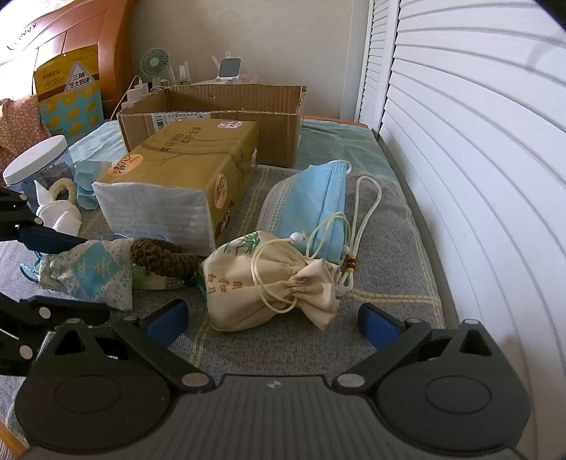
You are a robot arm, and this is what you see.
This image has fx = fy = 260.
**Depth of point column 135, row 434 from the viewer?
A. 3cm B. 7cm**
A. 3cm

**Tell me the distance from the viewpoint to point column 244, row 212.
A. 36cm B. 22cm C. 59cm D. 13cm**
B. 22cm

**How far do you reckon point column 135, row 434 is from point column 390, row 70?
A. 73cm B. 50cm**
B. 50cm

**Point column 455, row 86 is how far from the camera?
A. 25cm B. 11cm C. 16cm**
C. 16cm

